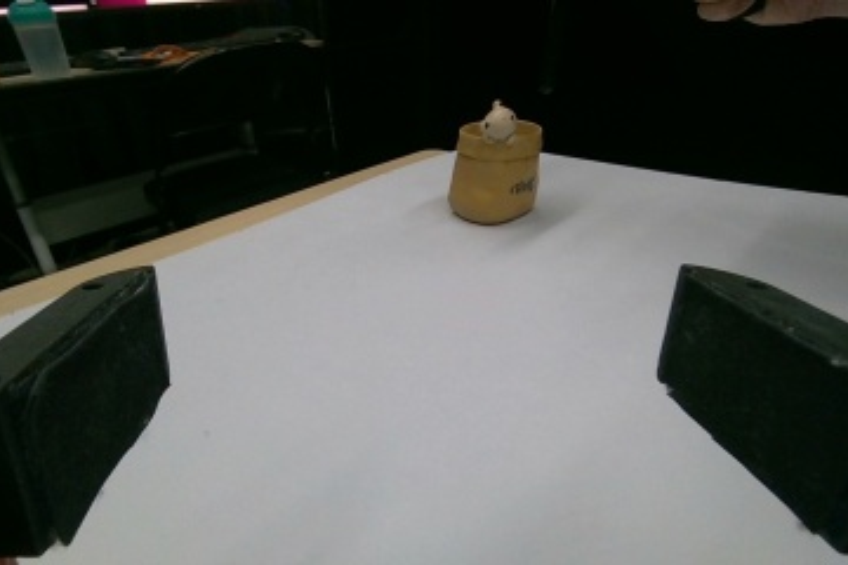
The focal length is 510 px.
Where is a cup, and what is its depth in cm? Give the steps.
Pixel: (495, 168)
Opposite edges: (455, 168), (537, 174)
Apparent size = √((537 − 455)² + (174 − 168)²) = 82 px
Real size ≈ 7.4 cm
Depth = focal length × real size ÷ apparent size = 510 × 7.4 ÷ 82 = 46.0 cm
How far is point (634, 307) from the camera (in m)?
0.34
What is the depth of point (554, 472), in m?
0.23
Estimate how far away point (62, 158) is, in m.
1.88
